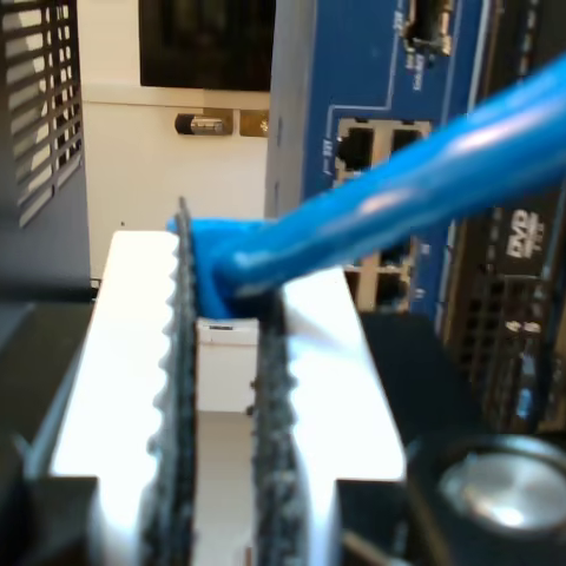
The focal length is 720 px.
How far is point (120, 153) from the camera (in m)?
2.805
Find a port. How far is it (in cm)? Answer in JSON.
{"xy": [418, 32], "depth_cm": 19.4}
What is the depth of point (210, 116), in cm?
267.0
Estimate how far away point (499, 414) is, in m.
0.237
